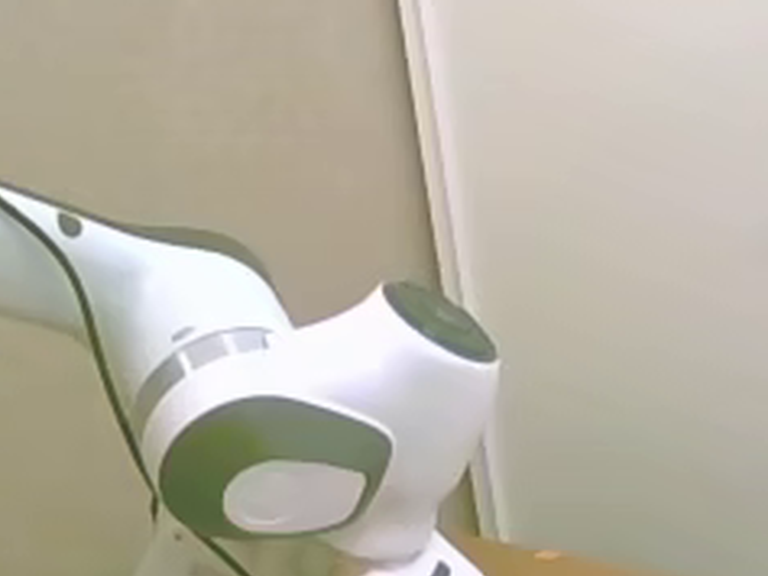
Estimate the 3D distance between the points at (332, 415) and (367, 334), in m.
0.044
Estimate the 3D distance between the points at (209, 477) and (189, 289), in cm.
10.9
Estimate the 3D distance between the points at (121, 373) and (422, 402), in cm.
15.0
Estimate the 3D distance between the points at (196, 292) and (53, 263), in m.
0.068
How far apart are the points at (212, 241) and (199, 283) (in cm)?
4.3
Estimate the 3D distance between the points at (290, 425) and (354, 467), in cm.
4.1
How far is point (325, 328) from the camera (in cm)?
61.8
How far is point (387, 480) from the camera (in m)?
0.643
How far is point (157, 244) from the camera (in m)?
0.653
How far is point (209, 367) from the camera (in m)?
0.590
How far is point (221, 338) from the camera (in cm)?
60.5
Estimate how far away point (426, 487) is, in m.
0.656
